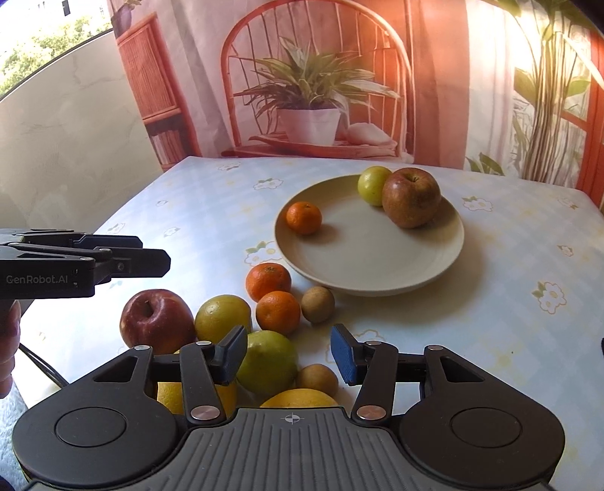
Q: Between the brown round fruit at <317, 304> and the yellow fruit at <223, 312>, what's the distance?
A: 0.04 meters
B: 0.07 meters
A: B: 0.07 meters
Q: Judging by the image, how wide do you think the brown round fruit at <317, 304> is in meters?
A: 0.03 meters
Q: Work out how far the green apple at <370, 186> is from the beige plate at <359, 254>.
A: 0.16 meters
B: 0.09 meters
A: B: 0.09 meters
